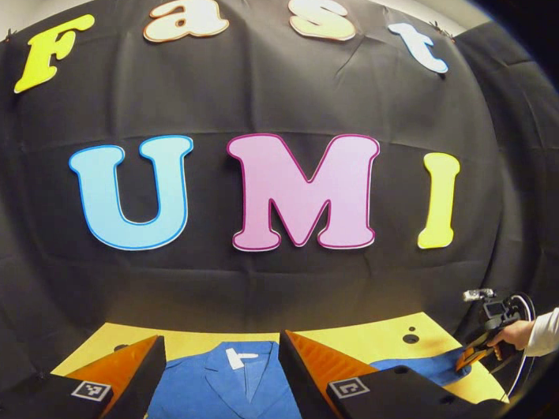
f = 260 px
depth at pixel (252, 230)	57.3 cm
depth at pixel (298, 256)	62.0 cm
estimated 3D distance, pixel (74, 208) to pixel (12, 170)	26.0 cm
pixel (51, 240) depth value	46.5 cm
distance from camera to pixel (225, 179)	54.7 cm
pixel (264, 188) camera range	55.5 cm
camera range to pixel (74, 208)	47.1 cm
